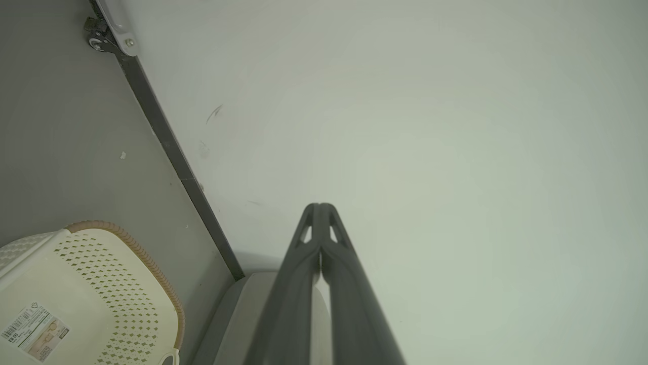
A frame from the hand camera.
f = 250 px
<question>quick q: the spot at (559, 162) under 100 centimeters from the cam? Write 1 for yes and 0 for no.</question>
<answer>1</answer>
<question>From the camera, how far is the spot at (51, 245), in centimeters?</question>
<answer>Close to 26.2 centimeters.</answer>
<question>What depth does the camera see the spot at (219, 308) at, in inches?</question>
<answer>The depth is 28.1 inches.</answer>
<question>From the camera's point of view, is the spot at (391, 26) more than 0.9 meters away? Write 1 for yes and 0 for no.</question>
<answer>0</answer>
